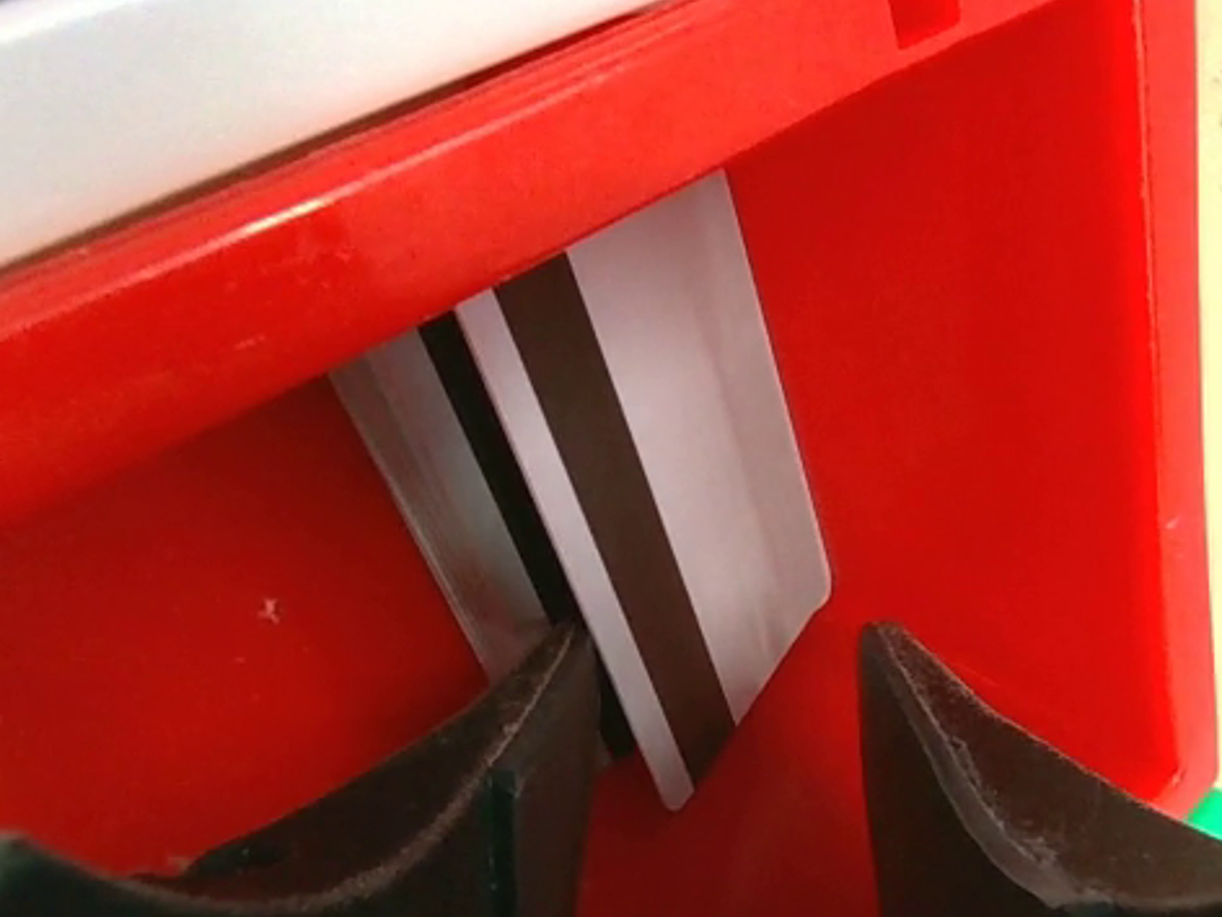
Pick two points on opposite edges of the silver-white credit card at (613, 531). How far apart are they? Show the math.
True size ≈ 5.7 cm
Edge pixels: (460, 613), (792, 438)
Apparent size = sqrt((792 - 460)^2 + (613 - 438)^2) = 375 px
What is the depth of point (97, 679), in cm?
13.3
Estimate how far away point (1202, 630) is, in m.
0.146
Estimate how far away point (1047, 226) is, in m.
0.118
